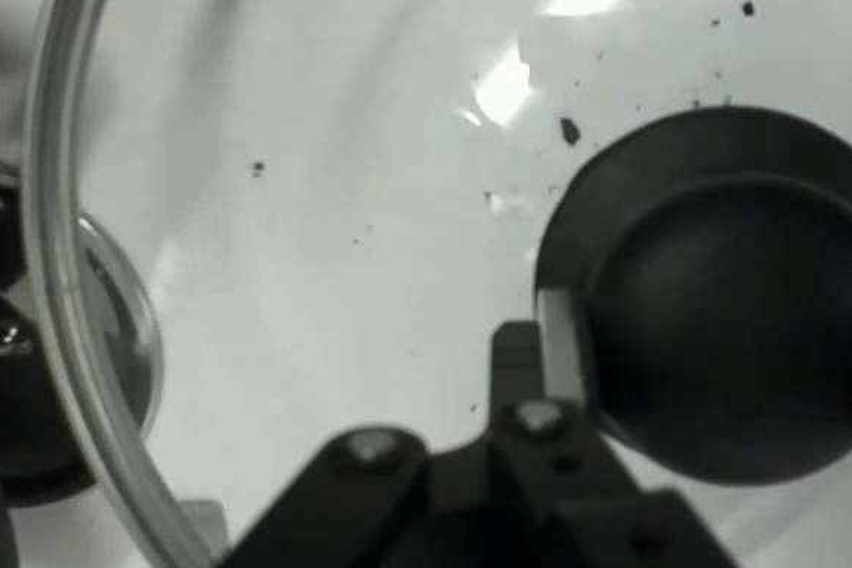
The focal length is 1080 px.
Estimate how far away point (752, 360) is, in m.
0.160
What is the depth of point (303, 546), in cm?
10.4
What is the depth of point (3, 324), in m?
0.278
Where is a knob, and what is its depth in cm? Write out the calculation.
Location: (737, 298)
Opposite edges: (659, 121), (823, 467)
Apparent span = √((823 − 659)² + (467 − 121)²) = 383 px
Actual span ≈ 6.2 cm
Depth = focal length × actual span ÷ apparent span = 1080 × 6.2 ÷ 383 = 17.5 cm
